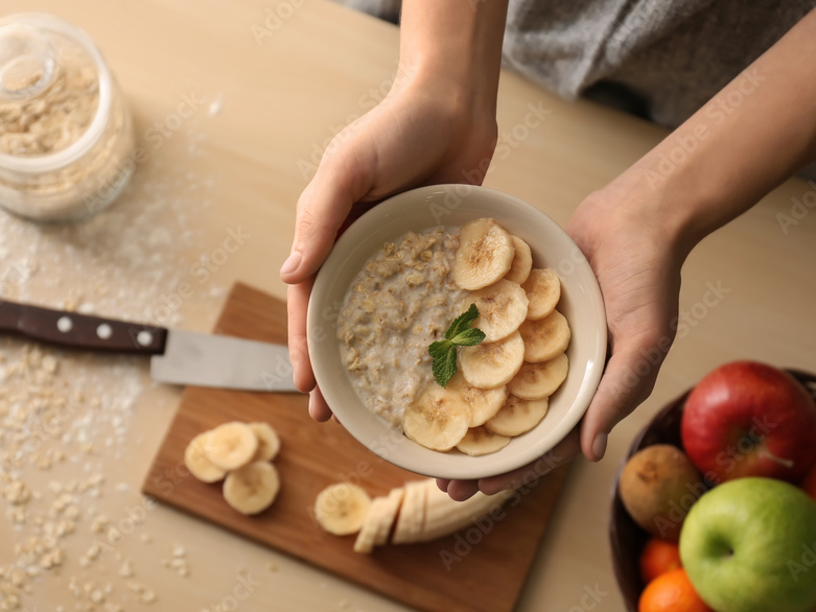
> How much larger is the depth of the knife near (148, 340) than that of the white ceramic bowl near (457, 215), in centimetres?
10.3
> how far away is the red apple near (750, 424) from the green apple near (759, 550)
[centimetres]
7.7
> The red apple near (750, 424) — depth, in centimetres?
60.4
